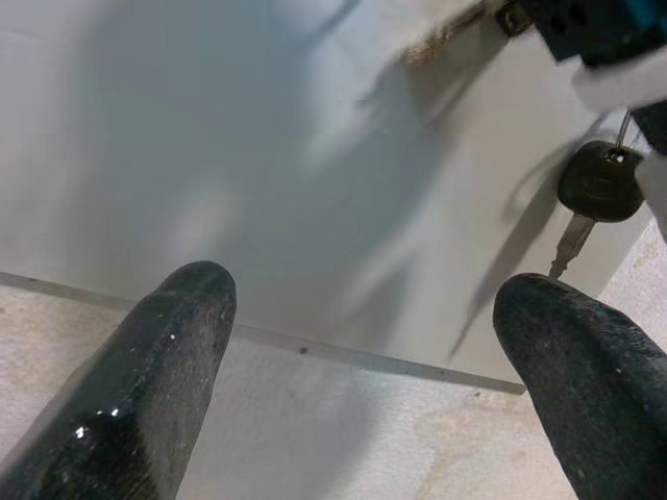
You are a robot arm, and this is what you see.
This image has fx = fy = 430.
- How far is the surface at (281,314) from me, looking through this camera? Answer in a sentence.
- It's 195 millimeters away.
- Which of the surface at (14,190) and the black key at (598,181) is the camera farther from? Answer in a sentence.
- The black key at (598,181) is further away.
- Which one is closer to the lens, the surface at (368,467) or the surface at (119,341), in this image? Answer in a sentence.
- The surface at (119,341) is closer to the camera.
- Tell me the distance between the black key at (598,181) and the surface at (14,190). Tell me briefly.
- Best guess: 234 millimeters.
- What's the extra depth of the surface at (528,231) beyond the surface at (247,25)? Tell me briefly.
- 69 millimeters more distance.
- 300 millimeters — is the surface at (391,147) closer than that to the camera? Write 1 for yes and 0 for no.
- 1
